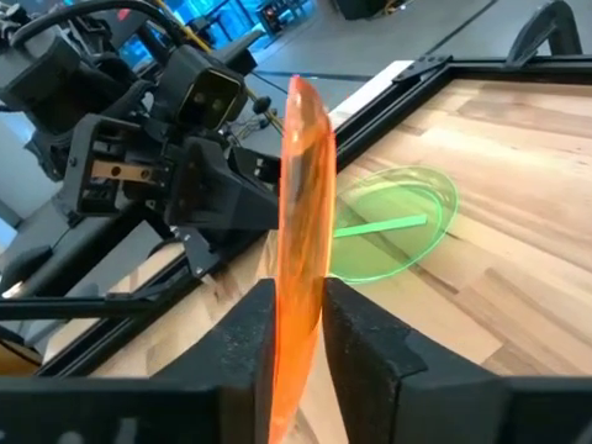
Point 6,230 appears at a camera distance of 450.9 centimetres.
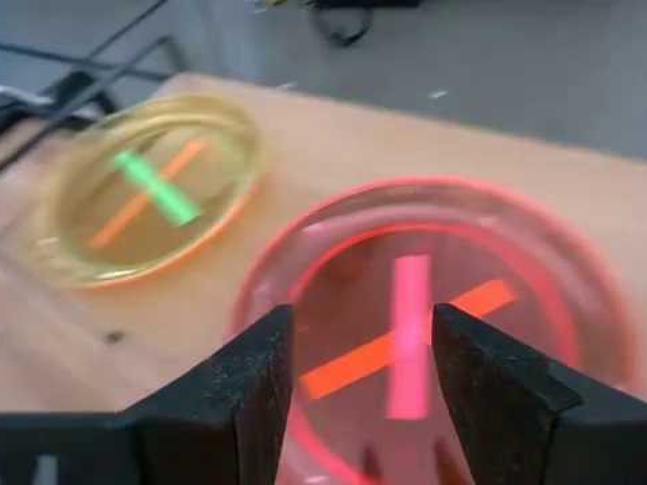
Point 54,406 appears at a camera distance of 36.8 centimetres.
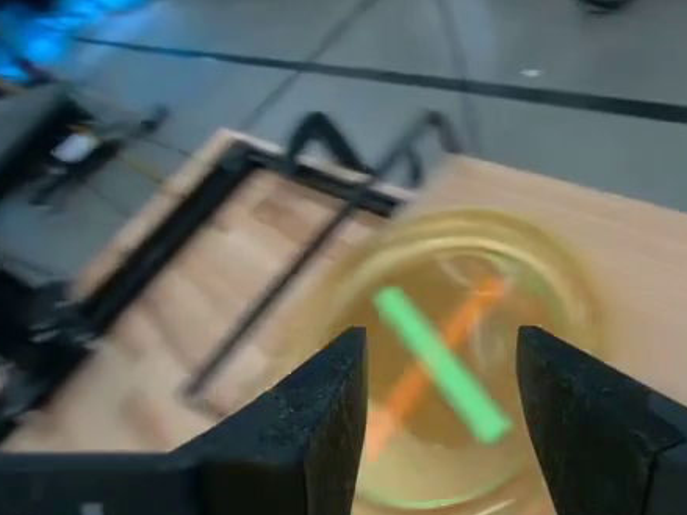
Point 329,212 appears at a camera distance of 58.7 centimetres.
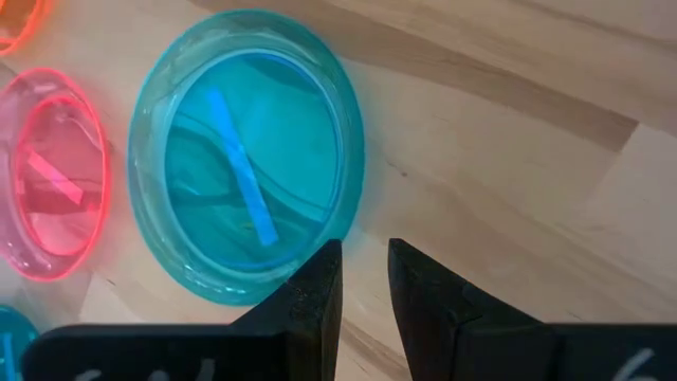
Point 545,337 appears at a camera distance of 4.1 centimetres.
